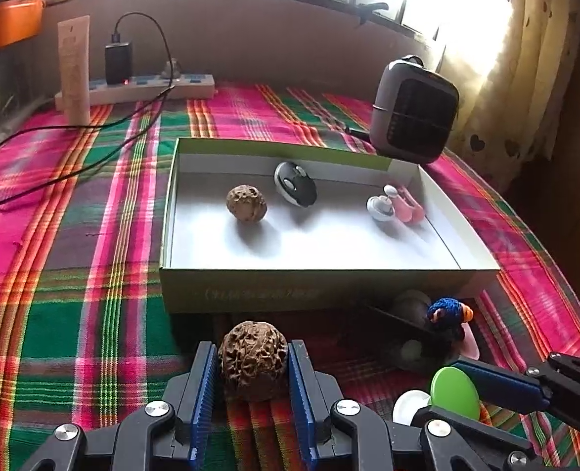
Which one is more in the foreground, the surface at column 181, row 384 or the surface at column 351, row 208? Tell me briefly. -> The surface at column 181, row 384, I think.
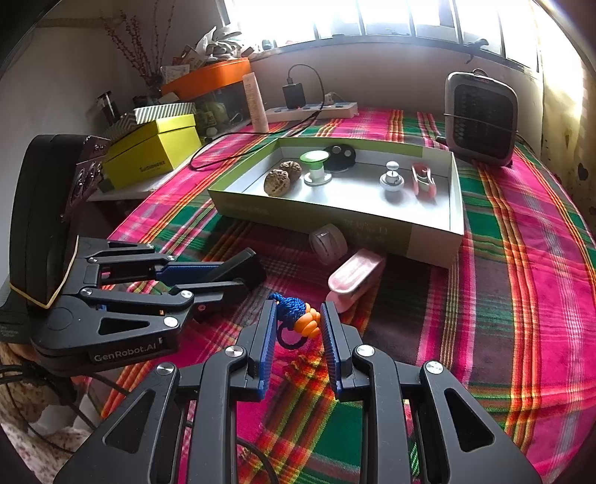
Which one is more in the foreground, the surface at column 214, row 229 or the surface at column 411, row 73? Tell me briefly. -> The surface at column 214, row 229, I think.
